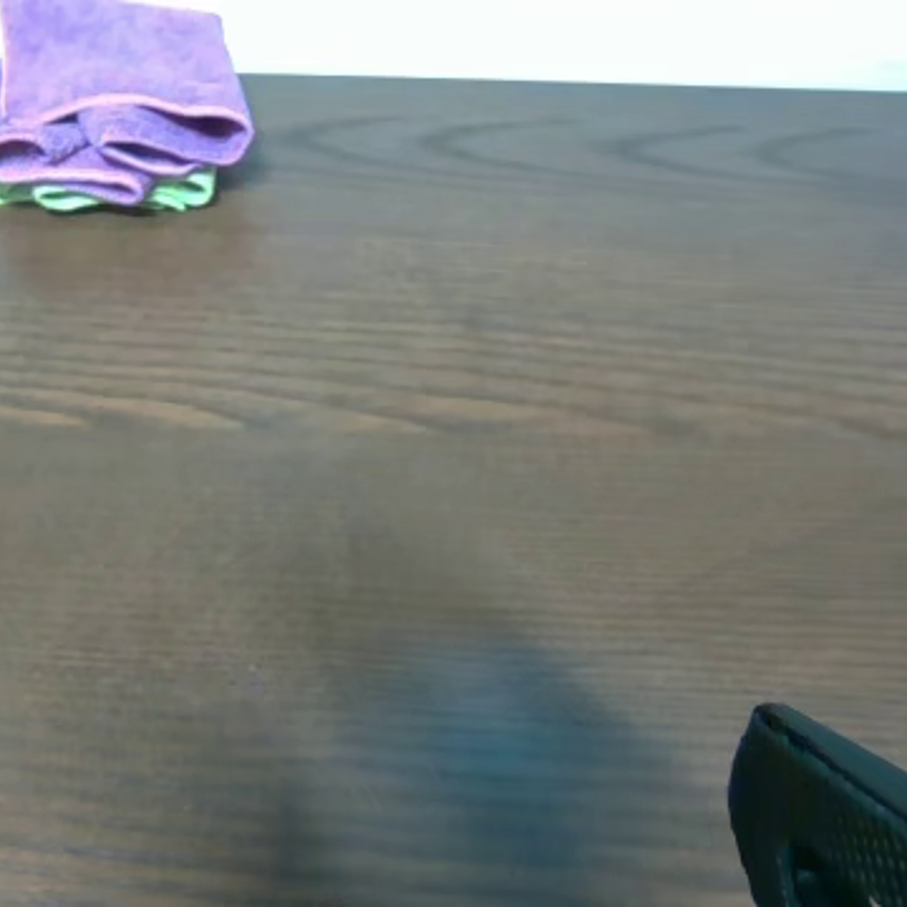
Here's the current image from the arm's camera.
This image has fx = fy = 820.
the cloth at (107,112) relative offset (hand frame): Left 11.9 cm, up 4.8 cm, forward 35.6 cm
